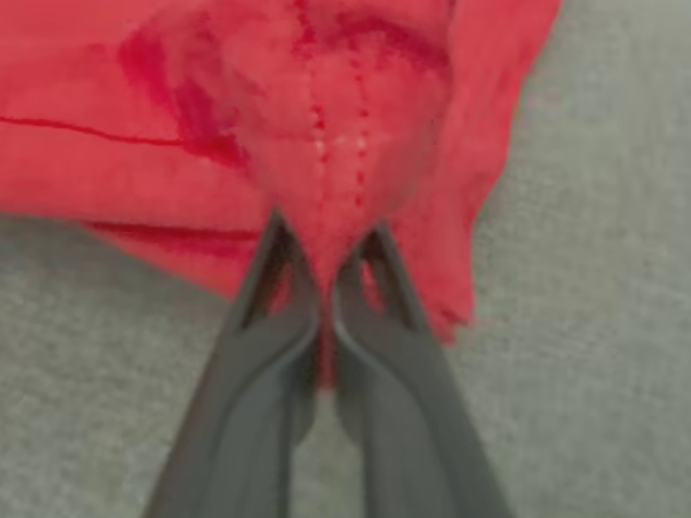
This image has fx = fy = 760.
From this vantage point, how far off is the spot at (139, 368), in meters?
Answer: 0.154
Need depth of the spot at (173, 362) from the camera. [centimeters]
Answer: 15.5
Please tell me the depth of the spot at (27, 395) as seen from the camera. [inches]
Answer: 5.8
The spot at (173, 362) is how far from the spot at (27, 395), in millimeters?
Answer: 28
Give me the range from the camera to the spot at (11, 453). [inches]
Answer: 5.6
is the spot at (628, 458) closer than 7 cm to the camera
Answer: No
